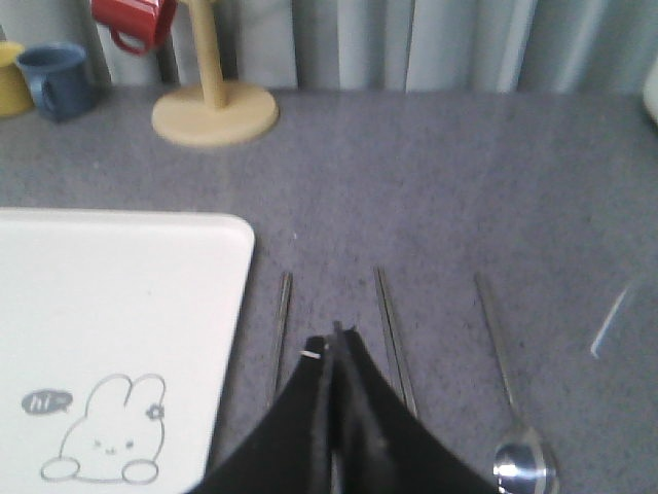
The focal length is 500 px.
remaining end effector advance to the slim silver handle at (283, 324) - 0.232 m
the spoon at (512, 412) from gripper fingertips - 0.256 m
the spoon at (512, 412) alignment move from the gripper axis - right 0.116 m and down 0.151 m
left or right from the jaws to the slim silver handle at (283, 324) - left
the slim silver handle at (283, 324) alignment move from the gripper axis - left 0.036 m and down 0.124 m
